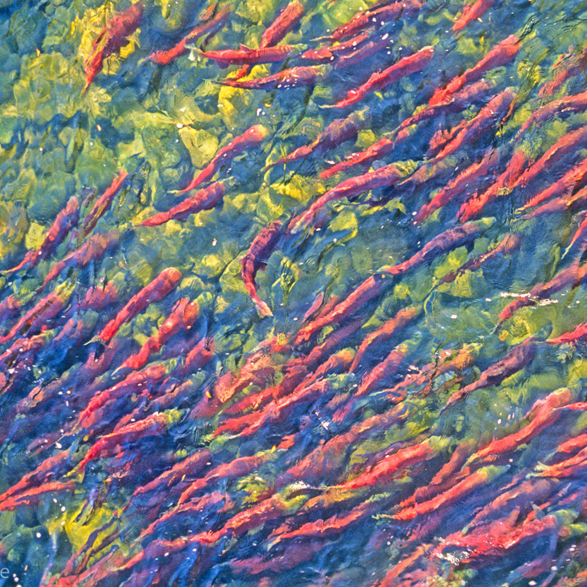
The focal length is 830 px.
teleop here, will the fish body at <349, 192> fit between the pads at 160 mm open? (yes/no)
Yes

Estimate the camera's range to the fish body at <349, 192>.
Maybe 387 cm.

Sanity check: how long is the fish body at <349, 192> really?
I'd guess 59 cm.

